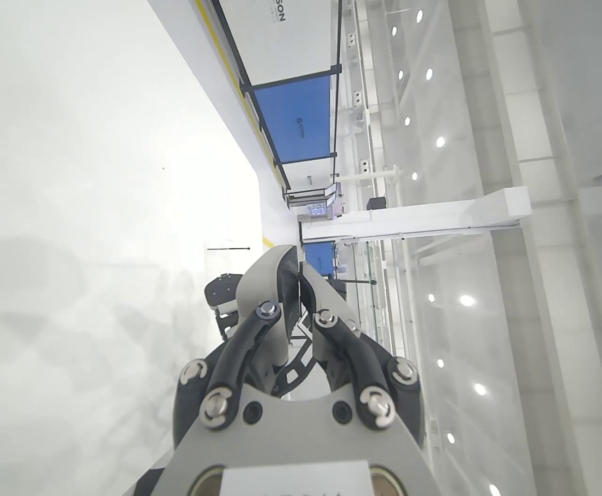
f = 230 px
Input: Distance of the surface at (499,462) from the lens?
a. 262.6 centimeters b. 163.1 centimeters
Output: a.
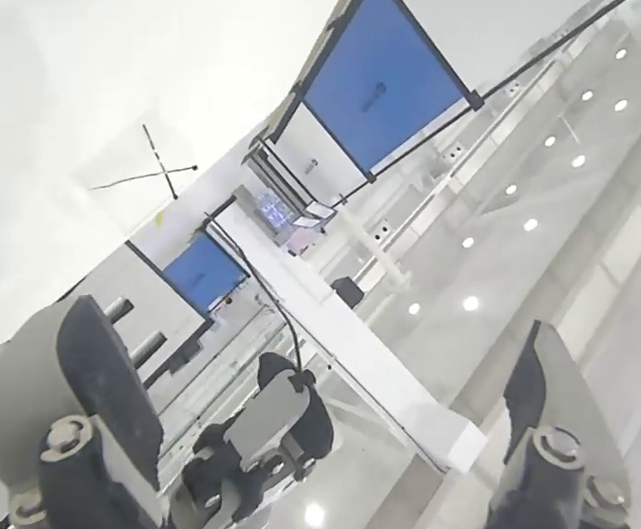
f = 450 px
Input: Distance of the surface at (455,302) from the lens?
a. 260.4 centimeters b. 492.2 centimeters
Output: b.
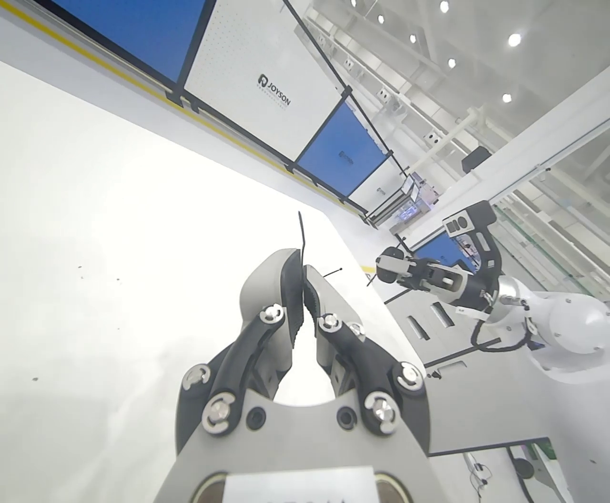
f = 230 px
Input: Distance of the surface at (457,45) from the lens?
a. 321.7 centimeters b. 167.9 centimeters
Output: a.
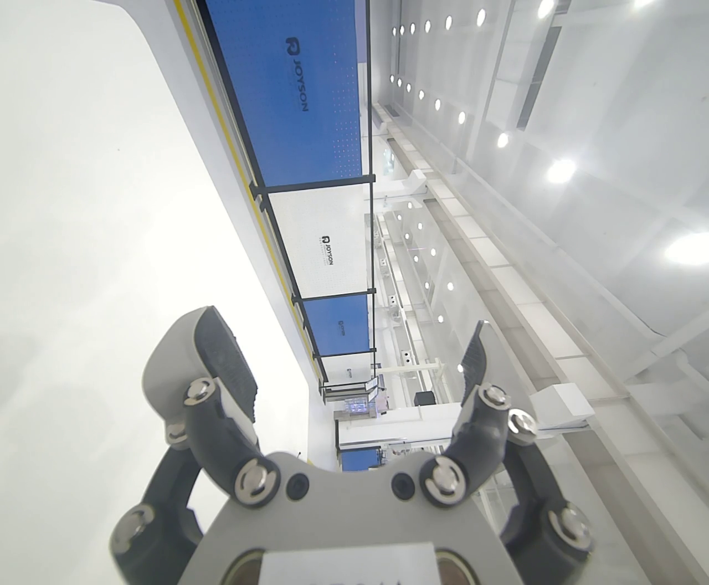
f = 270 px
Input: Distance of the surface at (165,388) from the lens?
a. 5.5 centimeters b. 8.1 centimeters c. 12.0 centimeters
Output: b.
